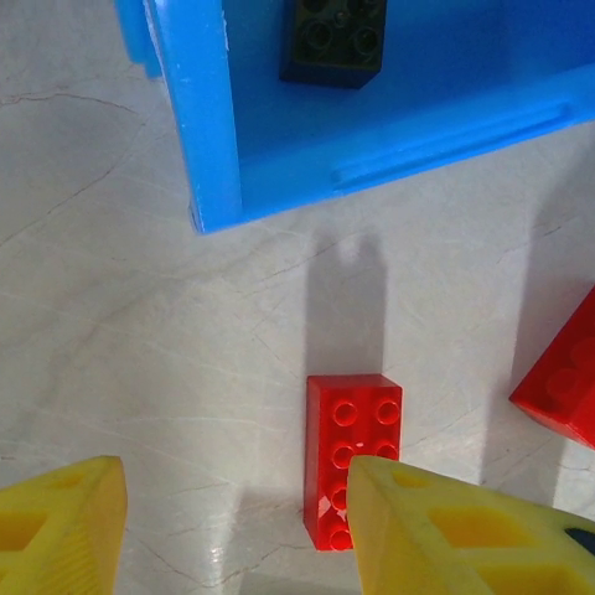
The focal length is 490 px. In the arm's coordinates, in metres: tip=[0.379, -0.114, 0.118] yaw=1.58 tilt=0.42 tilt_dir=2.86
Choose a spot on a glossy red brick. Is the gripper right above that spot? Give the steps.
Glossy red brick: at (577, 391)
Where the gripper would land: (202, 377)
Offset right in the picture ≈ 0.139 m
Offset up in the picture ≈ -0.005 m
Picture right, in the arm's axes = (cos(yaw), sin(yaw)) = (cos(1.58), sin(1.58)) = (-0.009, 1.000)
Picture up, in the arm's axes = (-sin(yaw), cos(yaw)) = (-1.000, -0.009)
Move = offset right × picture right + offset up × picture up = 0.139 × (-0.009, 1.000) + (-0.005) × (-1.000, -0.009) = (0.004, 0.139) m
Target = tip + move = (0.379, -0.114) + (0.004, 0.139) = (0.383, 0.025) m
Distance to move = √(0.004² + 0.139²) = 0.139 m
Lined up (within 0.02 m)? 0.139 ≥ 0.02, so no
